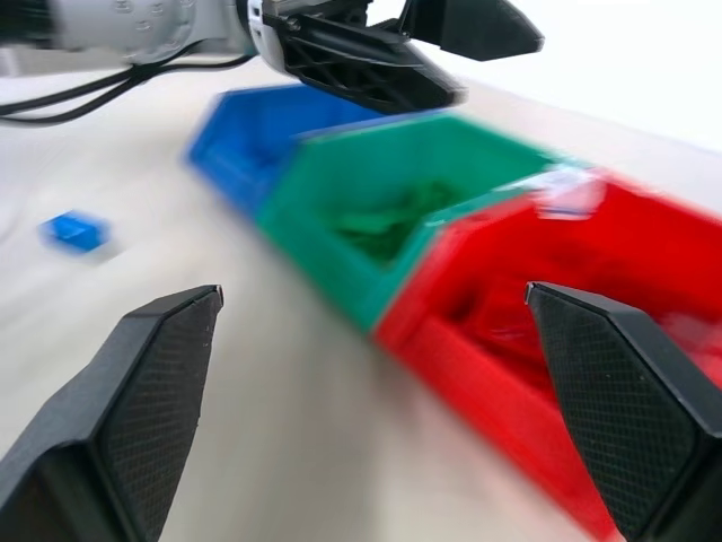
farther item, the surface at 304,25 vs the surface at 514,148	surface at 514,148
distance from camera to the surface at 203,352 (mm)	90
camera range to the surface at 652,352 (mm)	67
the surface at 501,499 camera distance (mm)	184
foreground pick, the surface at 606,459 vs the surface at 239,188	surface at 606,459
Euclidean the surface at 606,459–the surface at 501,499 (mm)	131
